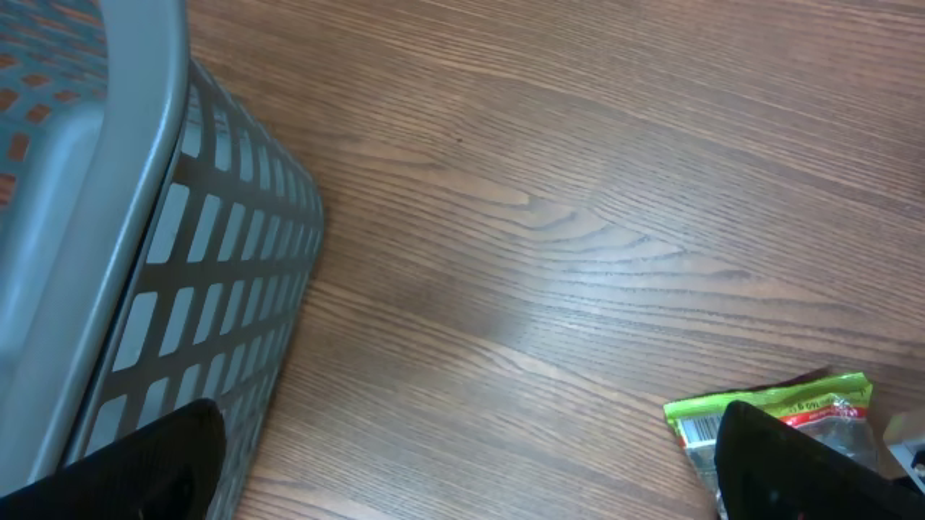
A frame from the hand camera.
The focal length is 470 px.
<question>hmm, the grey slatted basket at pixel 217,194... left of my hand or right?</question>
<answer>left</answer>
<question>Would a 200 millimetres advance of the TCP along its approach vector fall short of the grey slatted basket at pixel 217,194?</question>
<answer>no</answer>
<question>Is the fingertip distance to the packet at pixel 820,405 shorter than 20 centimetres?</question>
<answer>no</answer>
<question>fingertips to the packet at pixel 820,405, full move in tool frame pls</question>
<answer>274 millimetres to the right; 185 millimetres down; 203 millimetres forward</answer>
